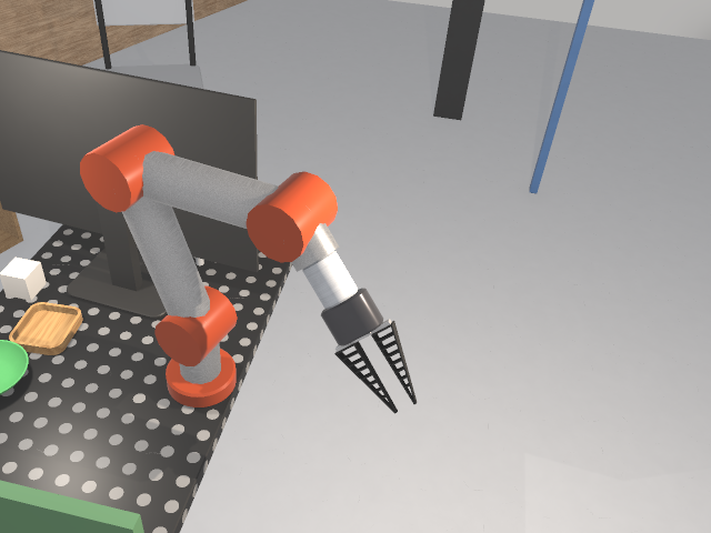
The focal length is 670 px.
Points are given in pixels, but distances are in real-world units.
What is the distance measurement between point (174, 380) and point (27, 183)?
50.3 cm

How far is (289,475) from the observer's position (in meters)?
1.97

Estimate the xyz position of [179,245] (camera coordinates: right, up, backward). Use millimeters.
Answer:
(-265, 31, -995)

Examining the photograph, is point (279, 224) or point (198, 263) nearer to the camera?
point (279, 224)

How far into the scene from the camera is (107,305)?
4.240ft

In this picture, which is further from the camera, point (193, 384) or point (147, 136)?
point (193, 384)

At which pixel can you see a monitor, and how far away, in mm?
[80,116], 1133 mm

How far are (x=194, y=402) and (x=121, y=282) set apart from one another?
0.35 m

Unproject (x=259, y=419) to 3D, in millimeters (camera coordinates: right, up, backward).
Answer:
(-307, -487, -2118)

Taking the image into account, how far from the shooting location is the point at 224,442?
2.04m

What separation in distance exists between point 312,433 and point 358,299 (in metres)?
1.28

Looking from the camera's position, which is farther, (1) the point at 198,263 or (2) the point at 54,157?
(1) the point at 198,263

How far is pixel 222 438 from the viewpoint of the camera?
6.727 ft

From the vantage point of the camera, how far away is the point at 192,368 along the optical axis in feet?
3.61

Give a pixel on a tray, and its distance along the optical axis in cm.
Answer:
(47,328), 123.7 cm

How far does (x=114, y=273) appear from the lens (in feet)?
4.30

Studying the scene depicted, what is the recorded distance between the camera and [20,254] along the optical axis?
2.64 metres

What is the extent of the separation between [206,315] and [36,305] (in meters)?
0.43

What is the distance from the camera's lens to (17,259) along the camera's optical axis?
130.3 cm

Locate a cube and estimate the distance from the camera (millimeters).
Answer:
(22, 279), 1260 millimeters
